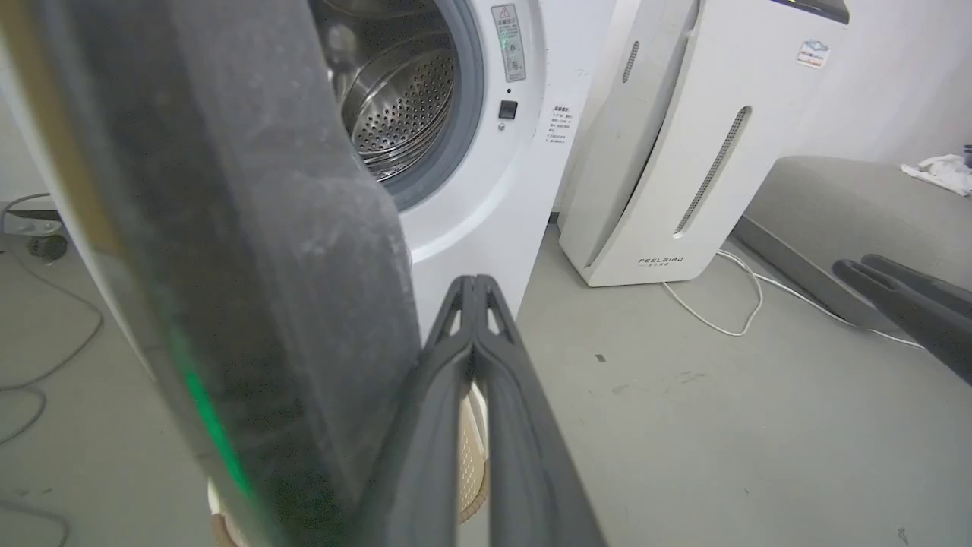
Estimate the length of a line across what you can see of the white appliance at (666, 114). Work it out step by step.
Physical span ≈ 41.5 cm
Edge pixels: (613, 82), (766, 173)
Span in the image = sqrt((766 - 613)^2 + (173 - 82)^2) = 178 px
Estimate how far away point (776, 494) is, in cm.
61.8
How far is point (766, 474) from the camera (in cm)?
64.5
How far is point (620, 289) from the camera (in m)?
1.02
